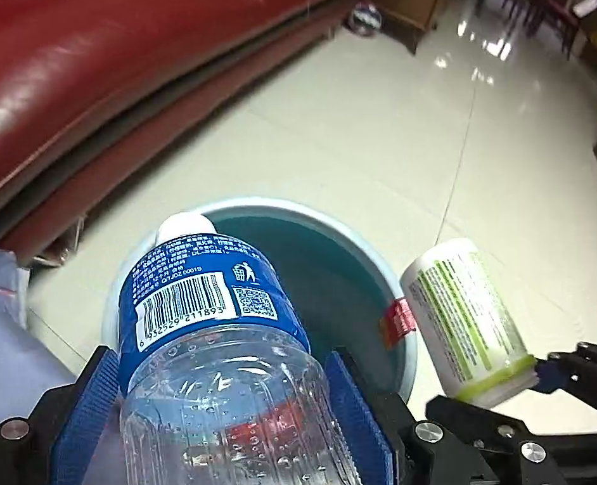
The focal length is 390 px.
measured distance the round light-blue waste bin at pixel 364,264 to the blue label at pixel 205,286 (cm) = 23.2
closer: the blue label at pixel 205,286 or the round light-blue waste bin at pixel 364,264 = blue label
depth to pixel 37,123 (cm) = 40.1
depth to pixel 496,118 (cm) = 150.5
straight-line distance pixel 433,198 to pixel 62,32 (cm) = 96.9
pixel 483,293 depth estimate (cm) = 17.9
